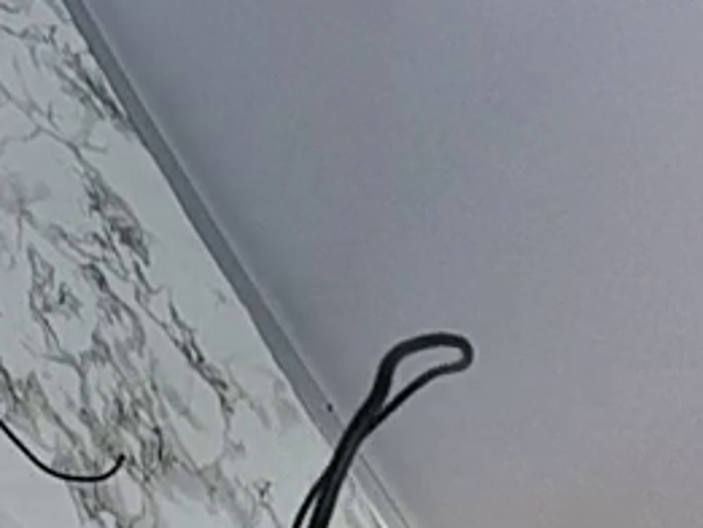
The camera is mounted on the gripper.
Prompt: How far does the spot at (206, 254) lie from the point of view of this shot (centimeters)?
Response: Approximately 79.0 centimeters

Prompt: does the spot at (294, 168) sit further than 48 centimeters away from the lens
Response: Yes

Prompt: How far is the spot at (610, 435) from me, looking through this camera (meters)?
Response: Approximately 0.601 meters

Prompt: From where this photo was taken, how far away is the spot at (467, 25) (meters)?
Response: Approximately 0.618 meters

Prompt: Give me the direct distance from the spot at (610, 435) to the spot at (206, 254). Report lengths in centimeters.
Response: Approximately 37.3 centimeters

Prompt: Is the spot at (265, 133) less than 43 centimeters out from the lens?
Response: No

